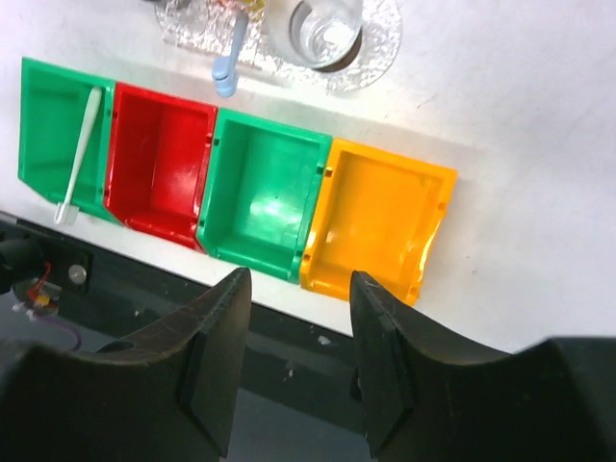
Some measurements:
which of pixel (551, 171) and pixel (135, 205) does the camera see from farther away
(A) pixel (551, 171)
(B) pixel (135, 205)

(B)

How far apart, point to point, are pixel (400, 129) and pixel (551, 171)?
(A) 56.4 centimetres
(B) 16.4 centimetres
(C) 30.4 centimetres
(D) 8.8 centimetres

(B)

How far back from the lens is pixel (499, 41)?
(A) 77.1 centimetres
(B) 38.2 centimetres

(B)

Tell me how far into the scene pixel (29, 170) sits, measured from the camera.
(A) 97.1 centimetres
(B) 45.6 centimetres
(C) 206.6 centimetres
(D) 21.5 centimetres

(B)

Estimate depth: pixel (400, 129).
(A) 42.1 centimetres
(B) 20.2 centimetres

(A)

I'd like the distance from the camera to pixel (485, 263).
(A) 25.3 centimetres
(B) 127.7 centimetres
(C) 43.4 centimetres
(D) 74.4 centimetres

(C)

